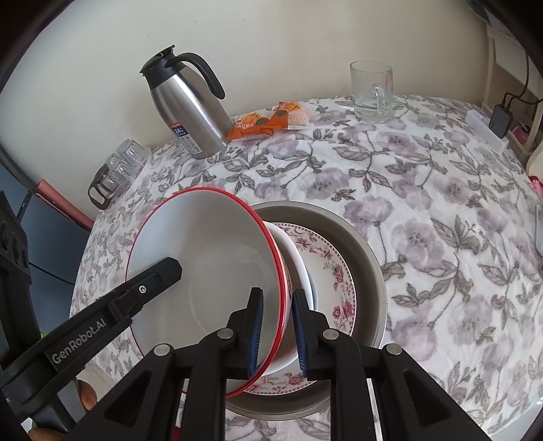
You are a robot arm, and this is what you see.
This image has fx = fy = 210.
Q: farther from camera: point (329, 110) or the floral plate located at (334, 281)?
A: Point (329, 110) is the more distant one.
Q: What's the z-distance of the grey pan located at (368, 271) from the camera?
A: 18 cm, roughly.
Q: Could you estimate how far point (427, 139) is from the camera?
A: Roughly 28 cm from the viewpoint.
Q: 30 cm — is point (386, 334) closer than that to the camera? Yes or no?
A: Yes
